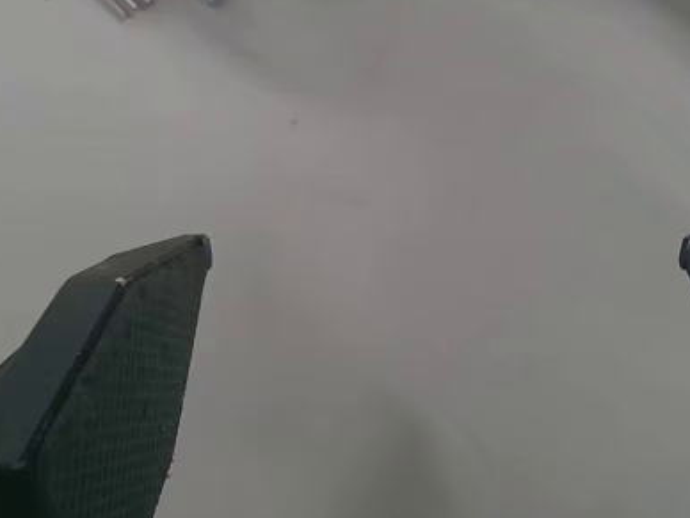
[request] Hey, which is nearer the camera, the surface at (x=304, y=127) or the surface at (x=397, y=483)?
[reply] the surface at (x=397, y=483)
[request] What's the length of the vector from the surface at (x=304, y=127) to the surface at (x=397, y=483)?
[reply] 3.7 inches
[request] Estimate how far from the lens the surface at (x=127, y=283) is.
[reply] 3.0 inches
[request] Distance of the surface at (x=104, y=499) from the lens?
[reply] 2.8 inches
[request] Tell me the distance between the surface at (x=127, y=283) and the surface at (x=255, y=89).
[reply] 4.9 inches
[request] Is the surface at (x=255, y=89) nearer the camera than the surface at (x=54, y=387), or is it the reverse?
[reply] the surface at (x=54, y=387)
